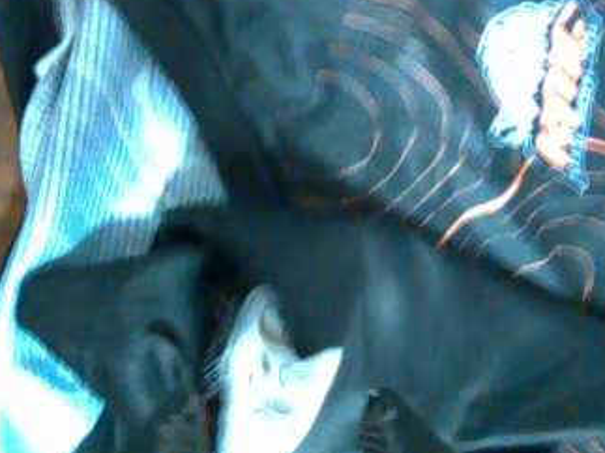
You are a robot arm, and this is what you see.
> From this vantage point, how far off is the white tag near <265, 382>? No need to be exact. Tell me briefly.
The camera sees the white tag near <265, 382> at a depth of 0.15 m.
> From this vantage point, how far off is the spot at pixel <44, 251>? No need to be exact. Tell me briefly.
The camera sees the spot at pixel <44, 251> at a depth of 0.15 m.
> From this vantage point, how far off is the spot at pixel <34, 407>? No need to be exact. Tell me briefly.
The camera sees the spot at pixel <34, 407> at a depth of 0.15 m.
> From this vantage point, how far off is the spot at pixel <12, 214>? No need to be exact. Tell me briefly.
The camera sees the spot at pixel <12, 214> at a depth of 0.15 m.
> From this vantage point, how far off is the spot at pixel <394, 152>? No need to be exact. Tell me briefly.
The camera sees the spot at pixel <394, 152> at a depth of 0.20 m.
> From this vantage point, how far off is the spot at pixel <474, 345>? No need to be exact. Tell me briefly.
The camera sees the spot at pixel <474, 345> at a depth of 0.20 m.
